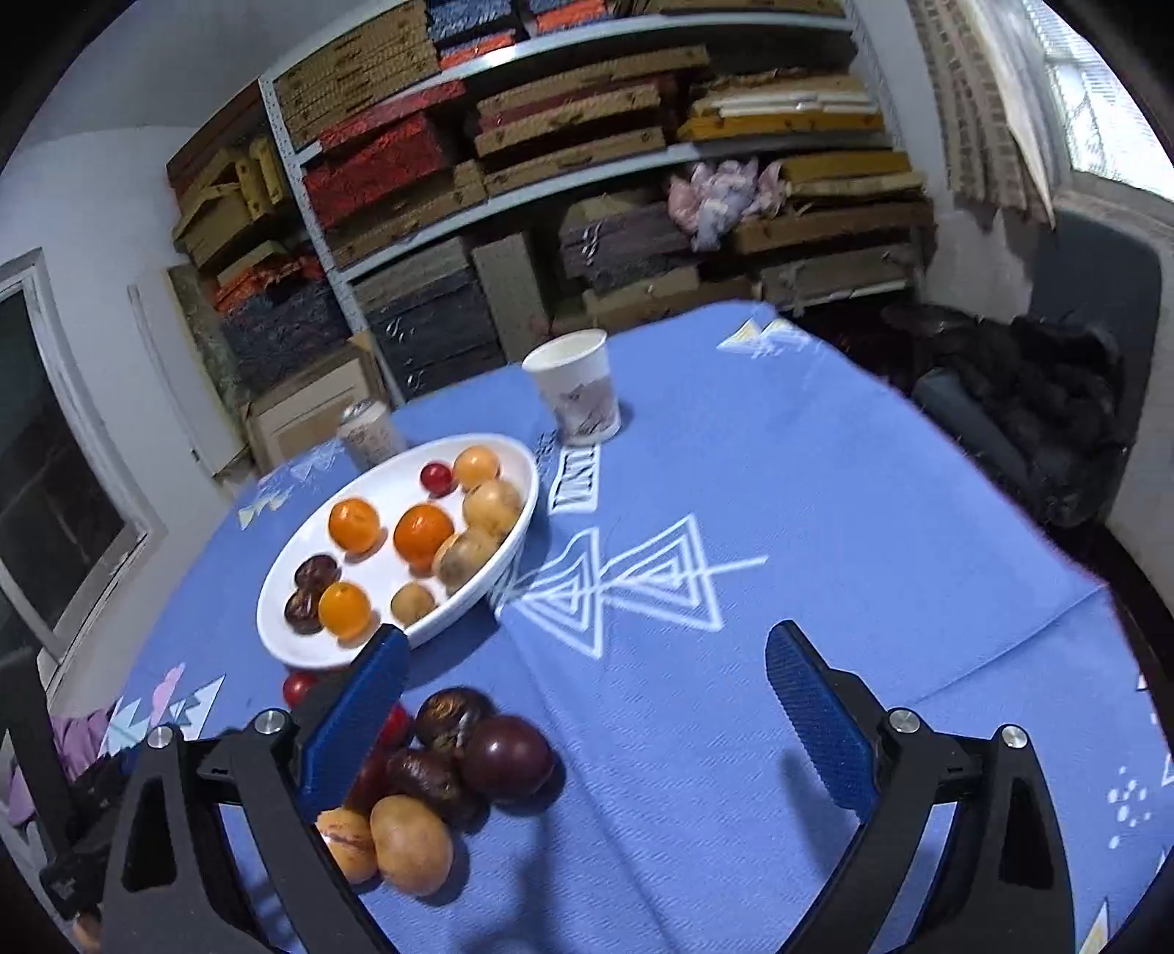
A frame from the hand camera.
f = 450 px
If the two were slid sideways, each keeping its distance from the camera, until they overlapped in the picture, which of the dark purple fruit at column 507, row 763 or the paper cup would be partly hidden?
the paper cup
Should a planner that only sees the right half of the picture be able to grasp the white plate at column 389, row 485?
no
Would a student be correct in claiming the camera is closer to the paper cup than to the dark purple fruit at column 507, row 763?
no
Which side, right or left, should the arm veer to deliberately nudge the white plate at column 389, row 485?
left
